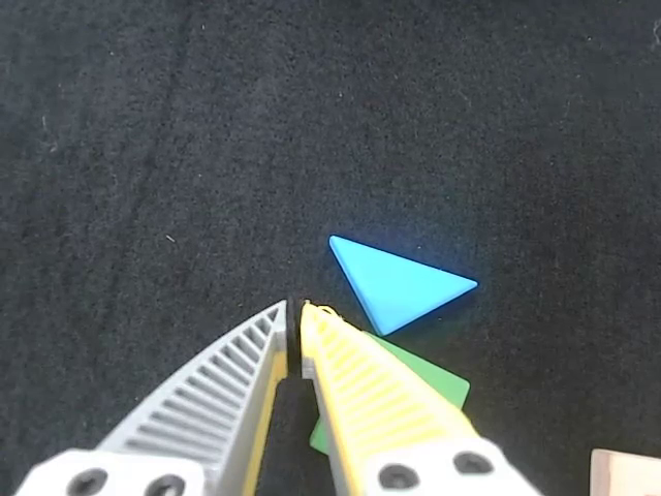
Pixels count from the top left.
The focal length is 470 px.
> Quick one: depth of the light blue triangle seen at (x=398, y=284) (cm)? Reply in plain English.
The light blue triangle seen at (x=398, y=284) is at a depth of 14.2 cm.
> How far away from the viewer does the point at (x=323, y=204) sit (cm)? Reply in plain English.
Relative to the camera, the point at (x=323, y=204) sits at a depth of 15.3 cm.
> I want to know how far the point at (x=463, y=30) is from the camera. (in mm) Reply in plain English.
The distance between the lens and the point at (x=463, y=30) is 172 mm.
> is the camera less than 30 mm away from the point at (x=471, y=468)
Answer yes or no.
no
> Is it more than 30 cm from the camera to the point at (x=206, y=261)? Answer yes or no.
no
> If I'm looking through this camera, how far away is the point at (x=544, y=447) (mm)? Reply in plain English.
The z-distance from the camera to the point at (x=544, y=447) is 137 mm.
